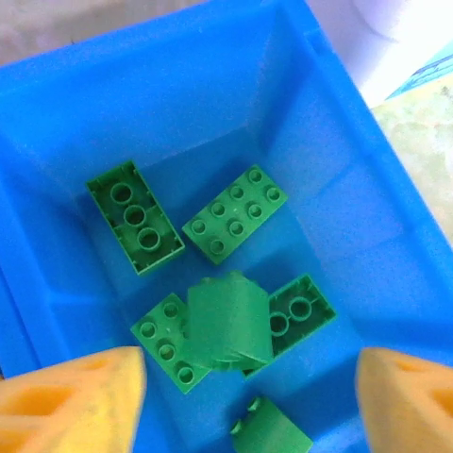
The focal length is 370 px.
- the green brick at (160, 330) side relative to gripper (left/right): Left.
- forward distance from the gripper tips along the tool axis to the green lego at (133, 212): 12.5 cm.
- the green brick at (160, 330) forward offset from the gripper tips along the tool axis: 8.3 cm.
- the green lego at (133, 212) sideways correction: Left: 7.0 cm.
